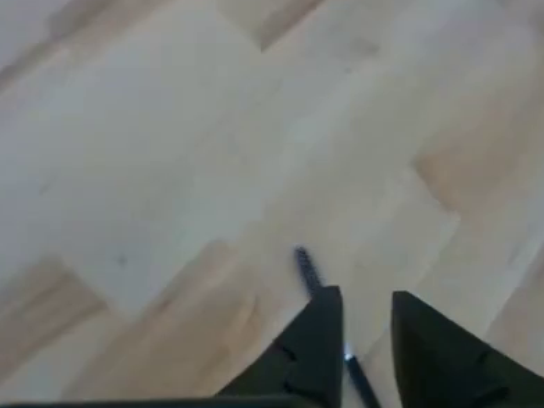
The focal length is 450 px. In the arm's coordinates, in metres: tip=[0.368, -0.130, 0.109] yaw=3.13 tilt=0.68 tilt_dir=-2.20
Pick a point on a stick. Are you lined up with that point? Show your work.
Stick: at (364, 389)
Where the gripper would land, going straight down: (265, 312)
Offset right in the image ≈ 0.044 m
Offset up in the image ≈ -0.033 m
Image right, in the arm's axes = (cos(yaw), sin(yaw)) = (cos(3.13), sin(3.13)) = (-1.000, 0.012)
Image up, in the arm's axes = (-sin(yaw), cos(yaw)) = (-0.012, -1.000)
Move = offset right × image right + offset up × image up = 0.044 × (-1.000, 0.012) + (-0.033) × (-0.012, -1.000) = (-0.044, 0.034) m
New position = tip + move = (0.368, -0.130) + (-0.044, 0.034) = (0.324, -0.096) m
Length of the move = √((-0.044)² + 0.034²) = 0.056 m
Lined up (within 0.02 m)? 0.056 ≥ 0.02, so no
